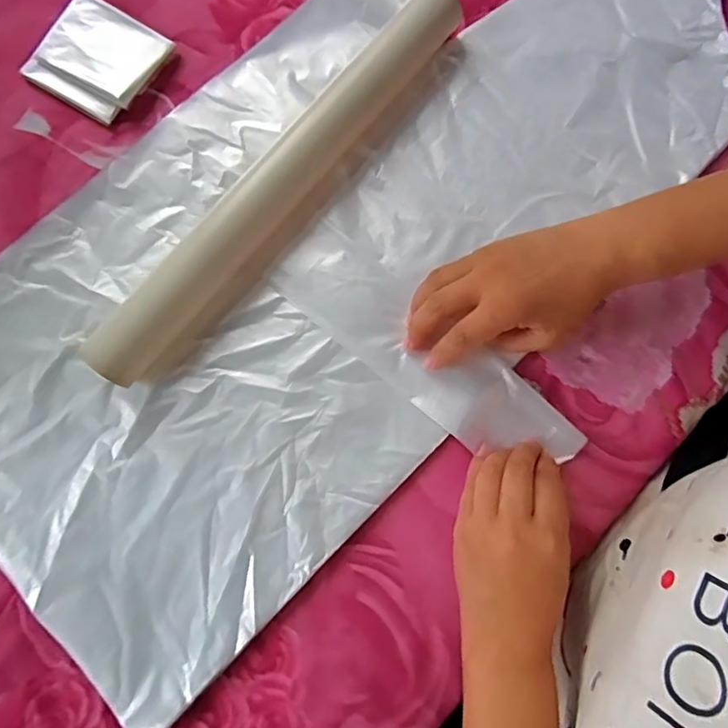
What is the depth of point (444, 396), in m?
0.381
